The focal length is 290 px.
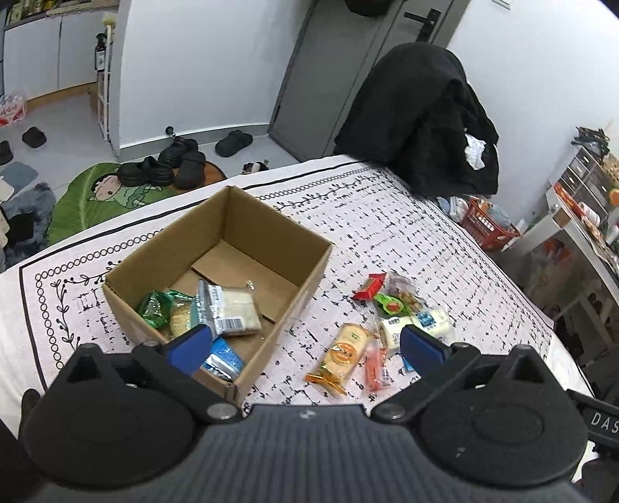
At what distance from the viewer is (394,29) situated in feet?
2.833

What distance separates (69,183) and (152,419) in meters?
1.292

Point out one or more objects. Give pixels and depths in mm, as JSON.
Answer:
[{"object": "black coat", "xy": [421, 119], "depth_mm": 541}, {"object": "green mat", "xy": [96, 193], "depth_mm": 884}, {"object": "open cardboard box", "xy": [247, 216], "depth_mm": 341}, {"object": "orange packet", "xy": [340, 352], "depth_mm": 301}]

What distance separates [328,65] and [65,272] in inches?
53.33

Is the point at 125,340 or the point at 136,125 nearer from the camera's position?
the point at 125,340

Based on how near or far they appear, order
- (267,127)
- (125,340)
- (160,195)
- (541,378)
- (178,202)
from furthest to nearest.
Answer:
1. (267,127)
2. (160,195)
3. (178,202)
4. (125,340)
5. (541,378)

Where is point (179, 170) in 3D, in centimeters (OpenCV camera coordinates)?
(-51.6, -35.6, 104.8)

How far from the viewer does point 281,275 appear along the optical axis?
37.1cm

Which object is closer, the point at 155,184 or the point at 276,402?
the point at 276,402

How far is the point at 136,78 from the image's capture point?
0.835 m

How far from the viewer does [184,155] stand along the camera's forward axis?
1.112 metres

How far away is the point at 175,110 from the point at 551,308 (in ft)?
5.542

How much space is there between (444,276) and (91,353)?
1.697 ft

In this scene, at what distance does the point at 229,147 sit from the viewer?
130.6 centimetres

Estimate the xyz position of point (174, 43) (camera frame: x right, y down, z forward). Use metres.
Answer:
(-0.531, -0.861, 0.824)

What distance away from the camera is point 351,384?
298 millimetres

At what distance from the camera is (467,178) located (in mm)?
669

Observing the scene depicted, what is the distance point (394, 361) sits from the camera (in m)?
0.333
